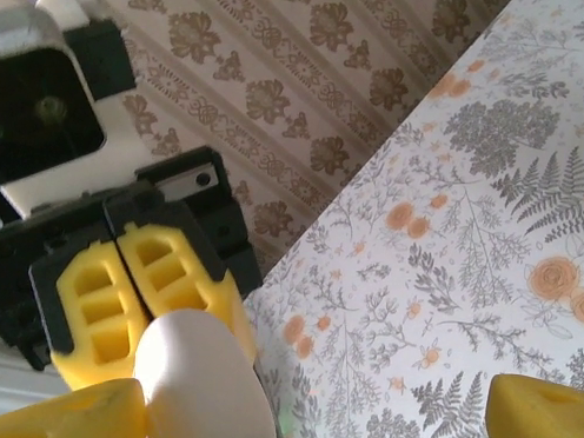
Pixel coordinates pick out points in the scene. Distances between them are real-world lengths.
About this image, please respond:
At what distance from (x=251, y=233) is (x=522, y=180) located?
1.469 ft

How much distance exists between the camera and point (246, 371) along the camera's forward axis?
0.095 m

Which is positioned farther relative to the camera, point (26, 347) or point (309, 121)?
point (309, 121)

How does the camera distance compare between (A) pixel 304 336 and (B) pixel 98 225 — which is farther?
(A) pixel 304 336

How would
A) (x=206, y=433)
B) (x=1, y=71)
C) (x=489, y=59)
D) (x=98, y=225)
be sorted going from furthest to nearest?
(x=489, y=59)
(x=98, y=225)
(x=1, y=71)
(x=206, y=433)

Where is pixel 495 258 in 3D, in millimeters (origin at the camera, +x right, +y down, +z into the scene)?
(197, 38, 436)

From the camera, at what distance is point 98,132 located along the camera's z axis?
14.8cm

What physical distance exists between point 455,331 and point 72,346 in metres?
0.374

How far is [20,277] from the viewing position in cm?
15.9

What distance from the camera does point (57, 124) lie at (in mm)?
140

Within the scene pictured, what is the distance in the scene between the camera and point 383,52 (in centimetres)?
70.4

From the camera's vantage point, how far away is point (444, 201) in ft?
1.729

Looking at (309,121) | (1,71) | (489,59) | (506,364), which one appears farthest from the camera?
(309,121)

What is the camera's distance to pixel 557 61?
51.0 centimetres

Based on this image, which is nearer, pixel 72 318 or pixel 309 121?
pixel 72 318

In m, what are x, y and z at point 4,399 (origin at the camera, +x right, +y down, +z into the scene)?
(-0.252, 0.158, 0.409)

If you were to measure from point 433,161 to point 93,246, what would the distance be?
19.68 inches

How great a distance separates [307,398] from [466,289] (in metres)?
0.220

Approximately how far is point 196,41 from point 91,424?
0.629 metres

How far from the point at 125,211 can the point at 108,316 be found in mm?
35

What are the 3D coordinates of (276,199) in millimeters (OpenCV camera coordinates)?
(-26, -32, 767)

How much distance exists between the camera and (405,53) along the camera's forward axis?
0.713m

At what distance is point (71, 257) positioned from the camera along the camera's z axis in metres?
0.149
